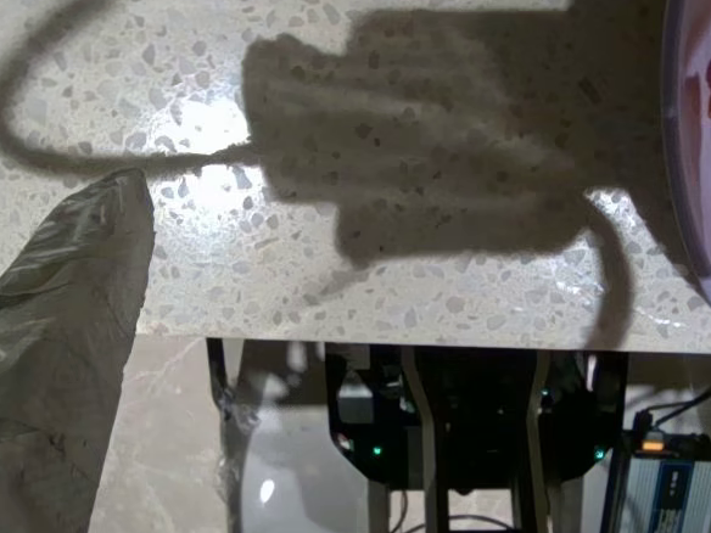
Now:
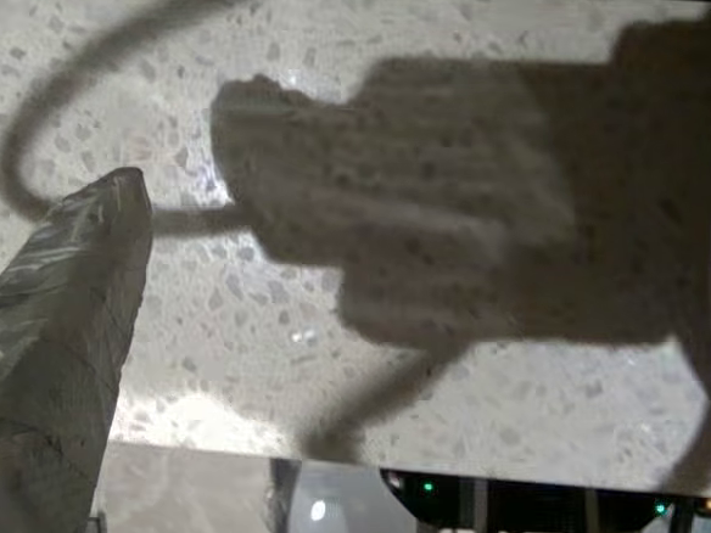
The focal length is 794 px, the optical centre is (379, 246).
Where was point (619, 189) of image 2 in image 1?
[542, 71]
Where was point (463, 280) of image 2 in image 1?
[408, 160]
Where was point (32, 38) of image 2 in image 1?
out of view
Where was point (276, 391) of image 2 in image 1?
[242, 274]
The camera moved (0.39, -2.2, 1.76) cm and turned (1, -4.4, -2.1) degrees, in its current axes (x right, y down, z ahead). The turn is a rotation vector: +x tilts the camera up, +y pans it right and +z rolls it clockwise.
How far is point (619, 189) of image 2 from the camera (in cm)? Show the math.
In image 1: (542, 71)
Lens distortion: small
With the camera's turn undone = (542, 71) rotated by (-1, 4.4, 2.1) degrees = (612, 90)
Shift in y = 90 − 189 = -99 px
Pixels from centre = 90 − 246 = -156 px
Depth = (focal length × move down − pixels from centre × move ahead) ÷ shift = (794 × (-2.2) − (-156) × 1.76) ÷ (-99) = (-1746.8 − (-274.56)) ÷ (-99) = -1472.24 ÷ (-99) = 14.9 cm
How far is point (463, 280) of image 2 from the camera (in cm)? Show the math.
In image 1: (408, 160)
Lens distortion: small
With the camera's turn undone = (408, 160) rotated by (-1, 4.4, 2.1) degrees = (472, 176)
Shift in y = 176 − 280 = -104 px
Pixels from centre = 176 − 246 = -70 px
Depth = (focal length × move down − pixels from centre × move ahead) ÷ shift = (794 × (-2.2) − (-70) × 1.76) ÷ (-104) = (-1746.8 − (-123.2)) ÷ (-104) = -1623.6 ÷ (-104) = 15.6 cm
